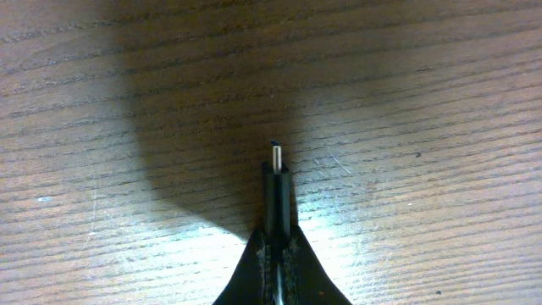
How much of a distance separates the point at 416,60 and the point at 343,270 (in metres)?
0.079

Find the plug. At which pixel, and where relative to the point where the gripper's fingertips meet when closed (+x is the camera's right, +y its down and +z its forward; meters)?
(277, 191), offset (0.003, -0.023, -0.011)

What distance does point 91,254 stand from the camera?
9.3 cm

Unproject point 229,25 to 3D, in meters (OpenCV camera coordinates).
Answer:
(-0.009, -0.030, 0.067)

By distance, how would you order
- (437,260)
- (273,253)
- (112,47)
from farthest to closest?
(437,260), (273,253), (112,47)

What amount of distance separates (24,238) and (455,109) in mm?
141

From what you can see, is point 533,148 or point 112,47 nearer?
point 112,47

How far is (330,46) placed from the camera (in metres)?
0.071

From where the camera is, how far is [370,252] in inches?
4.06

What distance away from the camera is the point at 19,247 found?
9.0cm

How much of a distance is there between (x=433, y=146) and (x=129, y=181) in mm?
94

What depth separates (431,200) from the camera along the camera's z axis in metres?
0.095

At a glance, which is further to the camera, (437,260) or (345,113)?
(437,260)

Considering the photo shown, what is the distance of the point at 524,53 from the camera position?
0.075m

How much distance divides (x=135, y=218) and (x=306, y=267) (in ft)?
0.184

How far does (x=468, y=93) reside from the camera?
0.079 metres

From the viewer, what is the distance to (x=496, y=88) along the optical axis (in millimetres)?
79

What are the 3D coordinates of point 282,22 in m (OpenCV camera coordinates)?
(0.003, -0.032, 0.067)
